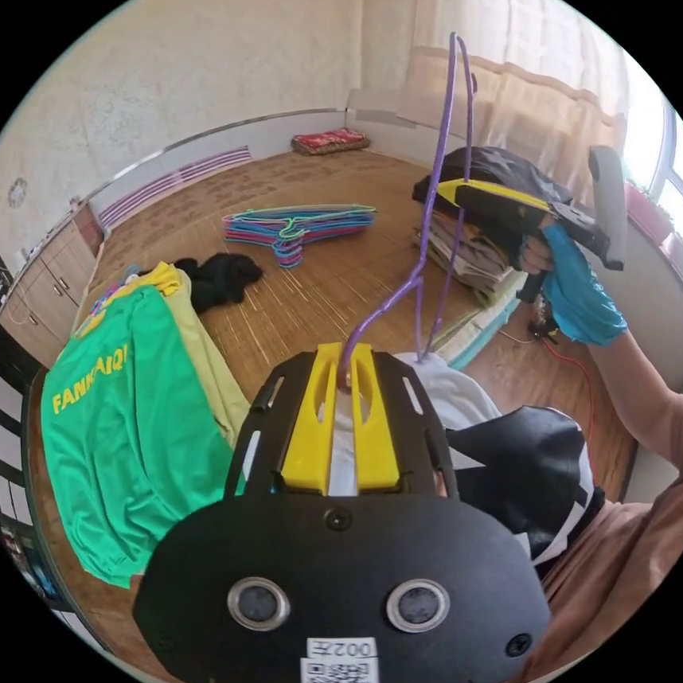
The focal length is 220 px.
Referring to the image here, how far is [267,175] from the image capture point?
1347mm

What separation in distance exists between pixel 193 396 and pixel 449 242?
788 mm

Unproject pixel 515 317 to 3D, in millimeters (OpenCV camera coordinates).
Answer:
(1303, -182, 1380)

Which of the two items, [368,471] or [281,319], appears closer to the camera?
[368,471]

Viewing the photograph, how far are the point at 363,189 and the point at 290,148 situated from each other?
1493 mm

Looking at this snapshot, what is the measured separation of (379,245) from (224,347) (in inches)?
23.49

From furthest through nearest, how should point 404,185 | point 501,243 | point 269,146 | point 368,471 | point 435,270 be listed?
point 269,146 > point 404,185 > point 435,270 > point 501,243 > point 368,471

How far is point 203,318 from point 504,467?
2.426 ft

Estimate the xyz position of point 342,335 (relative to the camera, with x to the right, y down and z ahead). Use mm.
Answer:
(3, -14, 521)

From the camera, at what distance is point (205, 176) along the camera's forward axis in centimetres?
152.6

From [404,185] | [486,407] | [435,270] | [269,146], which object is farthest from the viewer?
[269,146]

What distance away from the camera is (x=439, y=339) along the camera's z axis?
1.681ft

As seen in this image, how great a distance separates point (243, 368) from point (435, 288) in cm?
56.5

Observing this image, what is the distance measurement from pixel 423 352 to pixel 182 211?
5.386 ft

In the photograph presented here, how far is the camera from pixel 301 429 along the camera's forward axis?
0.076m

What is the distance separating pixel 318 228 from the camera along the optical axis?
2.281ft

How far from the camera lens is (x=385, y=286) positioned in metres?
0.621

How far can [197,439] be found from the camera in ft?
1.029

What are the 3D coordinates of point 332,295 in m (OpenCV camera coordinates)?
(-0.025, -0.124, 0.601)

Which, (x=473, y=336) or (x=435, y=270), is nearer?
(x=473, y=336)

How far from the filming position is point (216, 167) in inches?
60.51

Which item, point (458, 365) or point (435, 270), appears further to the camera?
point (435, 270)

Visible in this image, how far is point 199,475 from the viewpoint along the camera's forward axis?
0.276 metres
